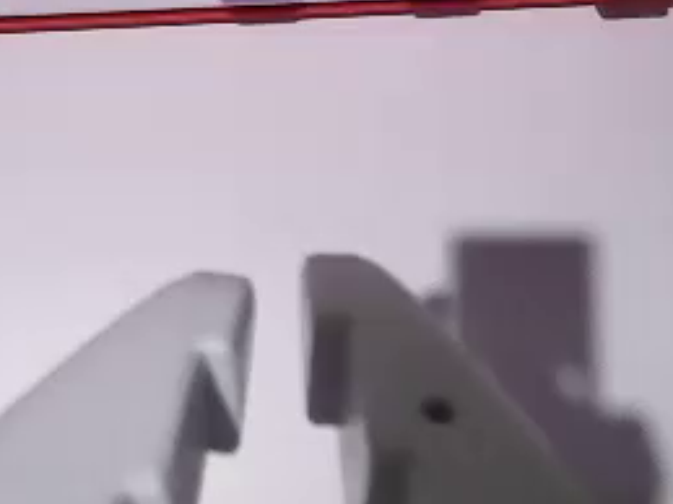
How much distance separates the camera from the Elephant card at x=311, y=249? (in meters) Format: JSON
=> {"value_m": null}
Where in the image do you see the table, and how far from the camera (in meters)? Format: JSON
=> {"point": [661, 190], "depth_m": 0.317}
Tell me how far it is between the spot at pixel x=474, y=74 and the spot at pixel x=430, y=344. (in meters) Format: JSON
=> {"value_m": 0.243}
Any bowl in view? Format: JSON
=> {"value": false}
